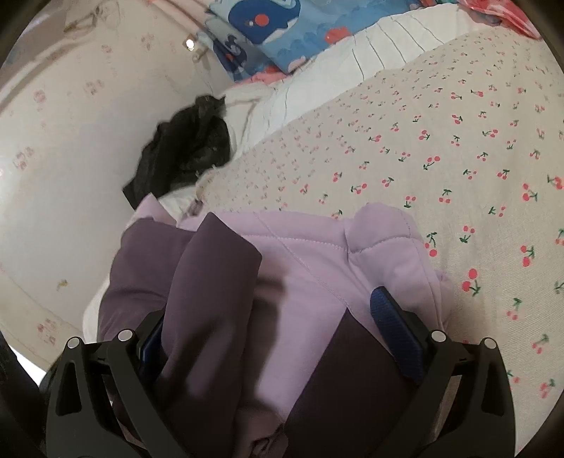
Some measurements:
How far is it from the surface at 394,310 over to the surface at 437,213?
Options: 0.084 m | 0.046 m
0.084 m
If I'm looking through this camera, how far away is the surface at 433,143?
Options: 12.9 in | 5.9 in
5.9 in
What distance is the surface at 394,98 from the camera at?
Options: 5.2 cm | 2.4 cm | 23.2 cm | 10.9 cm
23.2 cm
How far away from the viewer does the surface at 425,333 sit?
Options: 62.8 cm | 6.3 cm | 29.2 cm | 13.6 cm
6.3 cm
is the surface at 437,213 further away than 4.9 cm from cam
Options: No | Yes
Yes
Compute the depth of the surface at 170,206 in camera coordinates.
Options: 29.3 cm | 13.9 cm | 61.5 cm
61.5 cm
